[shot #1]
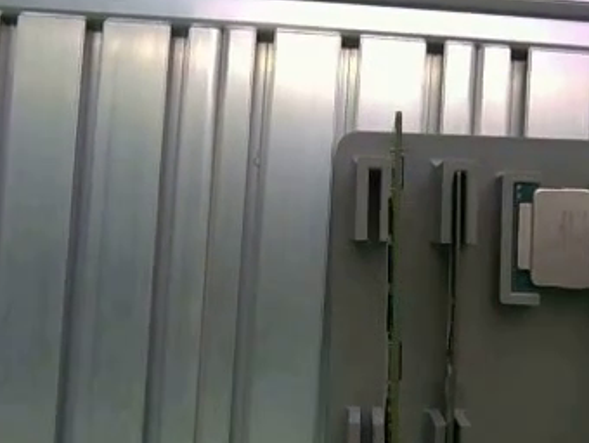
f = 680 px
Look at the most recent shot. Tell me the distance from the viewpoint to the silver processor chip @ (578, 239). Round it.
29 centimetres
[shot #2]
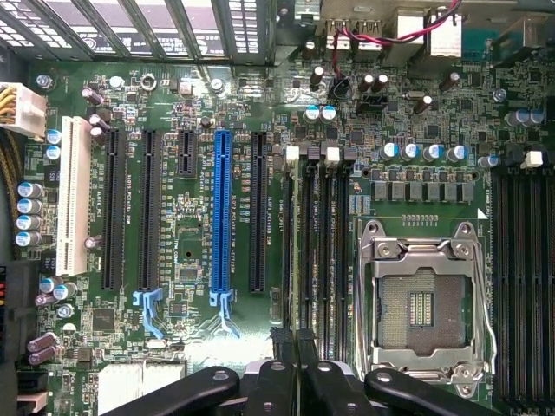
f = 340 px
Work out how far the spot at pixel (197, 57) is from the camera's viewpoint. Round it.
20 centimetres
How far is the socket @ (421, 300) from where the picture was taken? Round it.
20 centimetres
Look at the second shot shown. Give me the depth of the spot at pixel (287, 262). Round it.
20 centimetres
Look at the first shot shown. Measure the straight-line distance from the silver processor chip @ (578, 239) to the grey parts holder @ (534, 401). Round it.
8 centimetres
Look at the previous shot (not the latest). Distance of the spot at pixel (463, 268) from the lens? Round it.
30 centimetres
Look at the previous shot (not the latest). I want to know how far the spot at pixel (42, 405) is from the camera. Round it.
32 centimetres
